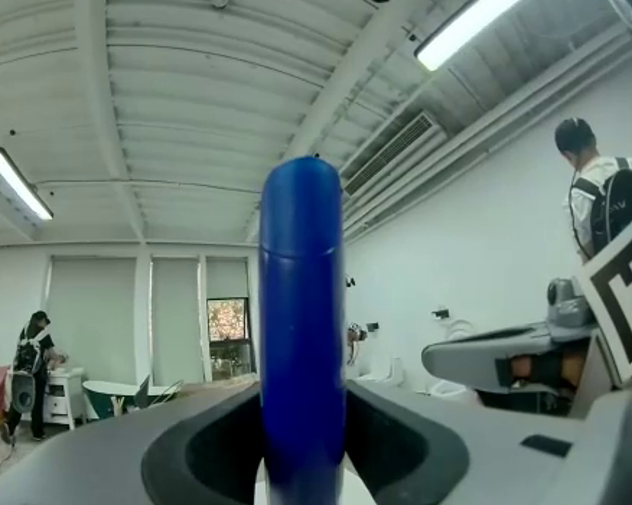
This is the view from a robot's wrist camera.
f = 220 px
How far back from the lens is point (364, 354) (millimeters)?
Approximately 3203 millimeters.
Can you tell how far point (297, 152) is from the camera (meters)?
Approximately 1.981 meters.
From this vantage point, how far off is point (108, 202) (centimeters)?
Approximately 205.4 centimeters.
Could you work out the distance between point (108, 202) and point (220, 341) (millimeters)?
Approximately 2594 millimeters.
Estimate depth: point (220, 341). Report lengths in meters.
Approximately 3.176 meters.
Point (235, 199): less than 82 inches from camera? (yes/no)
No.
